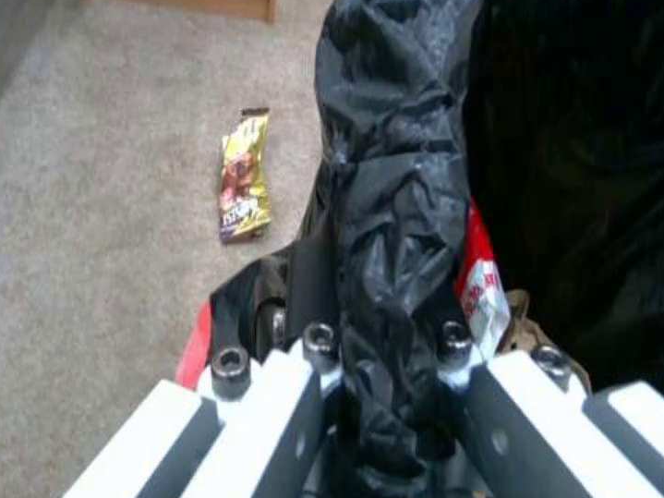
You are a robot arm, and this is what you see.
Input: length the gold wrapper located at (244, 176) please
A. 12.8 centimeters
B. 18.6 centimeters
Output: B
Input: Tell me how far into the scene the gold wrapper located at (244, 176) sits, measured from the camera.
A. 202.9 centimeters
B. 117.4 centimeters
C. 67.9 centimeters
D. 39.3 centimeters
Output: C
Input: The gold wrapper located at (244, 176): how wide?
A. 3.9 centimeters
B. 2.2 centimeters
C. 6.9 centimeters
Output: C
